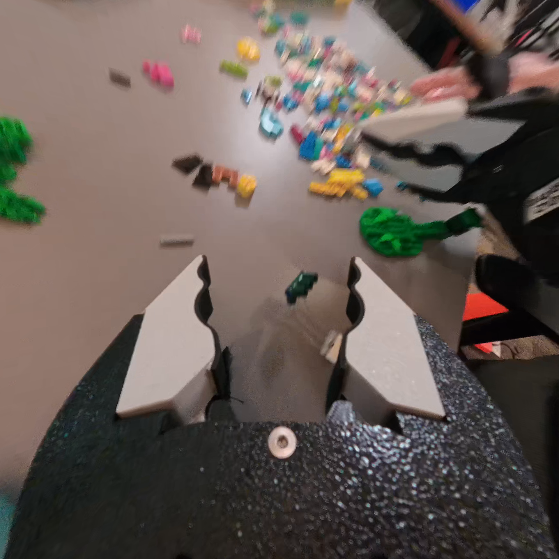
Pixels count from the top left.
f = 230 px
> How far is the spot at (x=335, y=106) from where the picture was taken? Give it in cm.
32 cm
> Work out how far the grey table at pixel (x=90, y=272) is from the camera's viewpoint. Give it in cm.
16 cm
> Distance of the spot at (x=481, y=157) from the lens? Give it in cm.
18 cm
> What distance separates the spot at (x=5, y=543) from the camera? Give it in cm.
9 cm
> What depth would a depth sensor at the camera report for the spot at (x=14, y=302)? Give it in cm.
14 cm
